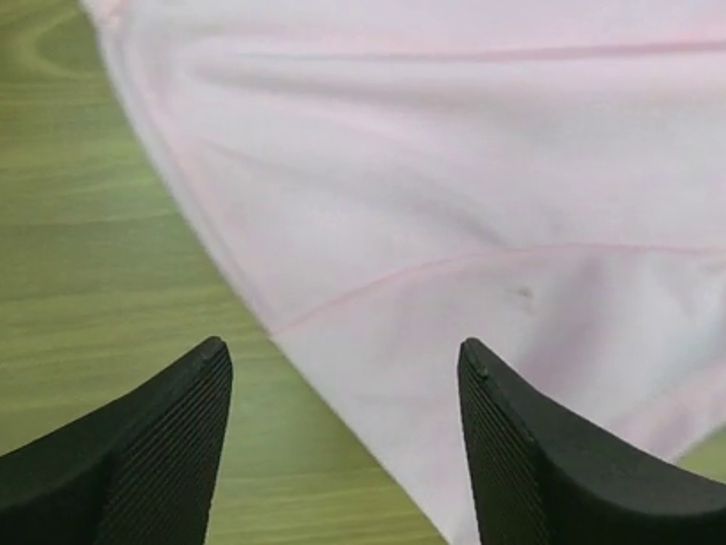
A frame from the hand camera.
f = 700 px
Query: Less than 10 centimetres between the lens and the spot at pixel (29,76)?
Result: No
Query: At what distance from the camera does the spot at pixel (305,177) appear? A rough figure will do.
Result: 25 centimetres
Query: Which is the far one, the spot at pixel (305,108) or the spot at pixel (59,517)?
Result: The spot at pixel (305,108)
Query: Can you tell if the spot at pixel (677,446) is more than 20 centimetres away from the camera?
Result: Yes
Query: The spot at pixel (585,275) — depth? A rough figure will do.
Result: 25 centimetres
